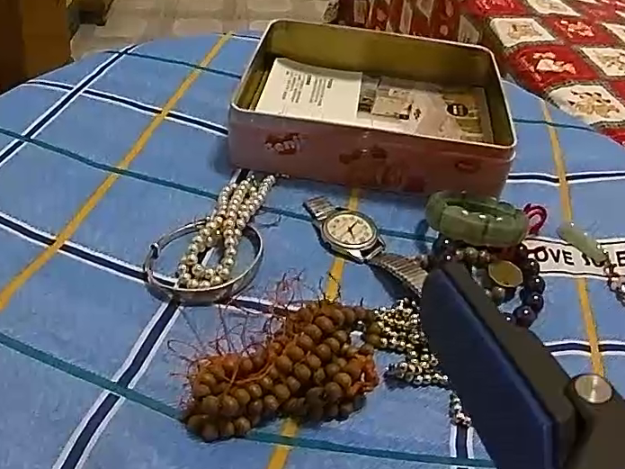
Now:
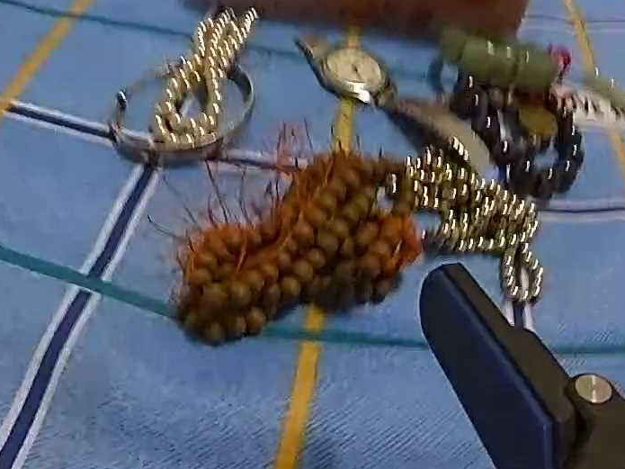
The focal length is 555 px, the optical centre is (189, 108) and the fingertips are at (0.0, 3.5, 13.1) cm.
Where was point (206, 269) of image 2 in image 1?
[207, 385]
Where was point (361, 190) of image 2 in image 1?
[334, 333]
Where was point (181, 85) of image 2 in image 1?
[204, 240]
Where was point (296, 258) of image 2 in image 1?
[276, 382]
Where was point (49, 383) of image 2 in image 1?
[81, 457]
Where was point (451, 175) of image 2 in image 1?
[418, 322]
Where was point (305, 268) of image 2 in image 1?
[283, 390]
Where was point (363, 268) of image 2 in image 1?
[328, 393]
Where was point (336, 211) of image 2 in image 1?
[312, 348]
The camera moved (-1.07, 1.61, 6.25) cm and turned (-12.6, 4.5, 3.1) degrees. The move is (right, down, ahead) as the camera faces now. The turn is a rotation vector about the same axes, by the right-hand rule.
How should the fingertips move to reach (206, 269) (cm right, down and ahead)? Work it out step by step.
Same point in image 1: (207, 385)
Lens distortion: too large to triangulate
Depth by eye ≈ 17.3 cm
Right of the camera ≈ 0.5 cm
Down from the camera ≈ 5.2 cm
From the fingertips = (right, down, depth) − fingertips = (0.5, 5.2, 17.3) − (0.0, 3.5, 13.1) = (0.5, 1.7, 4.2) cm
Is that point where the fingertips would close? no
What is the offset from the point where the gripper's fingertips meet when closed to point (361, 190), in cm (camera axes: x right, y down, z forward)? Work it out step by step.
Same point in image 1: (334, 333)
Lens distortion: too large to triangulate
Depth by eye ≈ 19.1 cm
Right of the camera ≈ 6.2 cm
Down from the camera ≈ 2.9 cm
From the fingertips = (right, down, depth) − fingertips = (6.2, 2.9, 19.1) − (0.0, 3.5, 13.1) = (6.2, -0.6, 6.0) cm
Is that point where the fingertips would close? no
